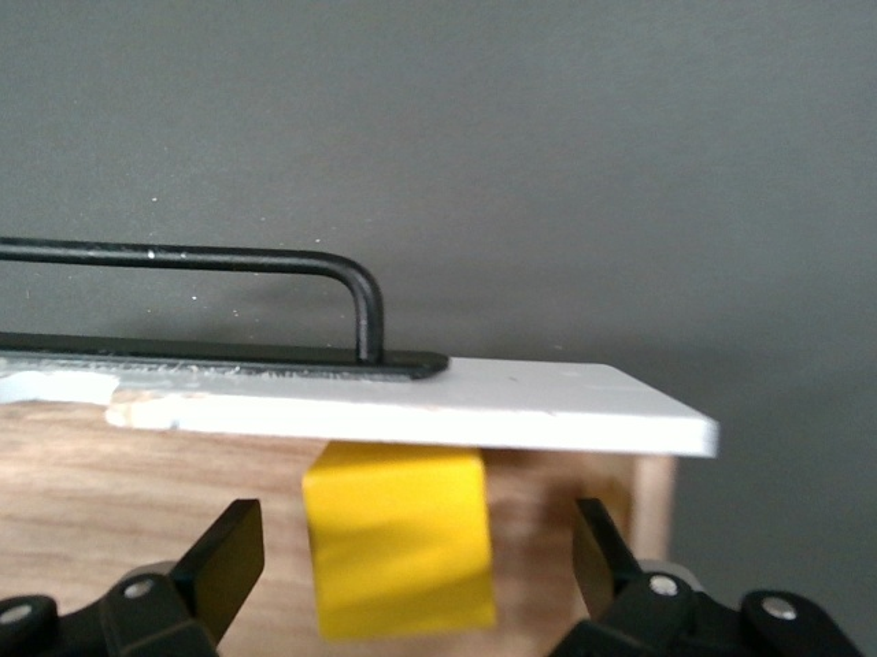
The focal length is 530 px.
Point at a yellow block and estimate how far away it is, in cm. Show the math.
Pixel: (398, 537)
Endpoints: (310, 544), (489, 531)
Span in pixels = sqrt((489 - 310)**2 + (544 - 531)**2) = 179 px
Real span ~ 4.9 cm
Distance from the camera = focal length * real span / span in pixels = 530 * 4.9 / 179 = 14.5 cm
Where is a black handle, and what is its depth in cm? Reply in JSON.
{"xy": [206, 260], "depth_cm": 14.9}
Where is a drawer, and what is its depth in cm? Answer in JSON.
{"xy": [411, 408], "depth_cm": 12.5}
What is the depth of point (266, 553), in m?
0.198
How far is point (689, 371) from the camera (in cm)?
30.9
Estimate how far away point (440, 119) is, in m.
0.288
